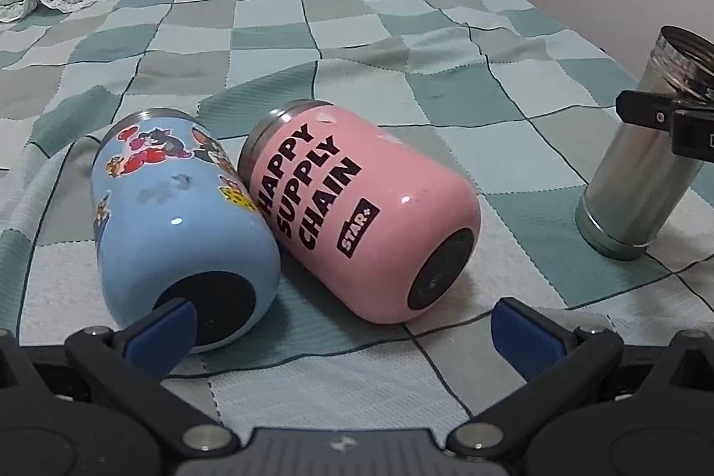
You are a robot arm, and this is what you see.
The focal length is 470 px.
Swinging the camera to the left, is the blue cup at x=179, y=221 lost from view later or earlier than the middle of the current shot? Later.
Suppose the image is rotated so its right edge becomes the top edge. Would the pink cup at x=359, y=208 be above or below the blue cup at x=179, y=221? Above.
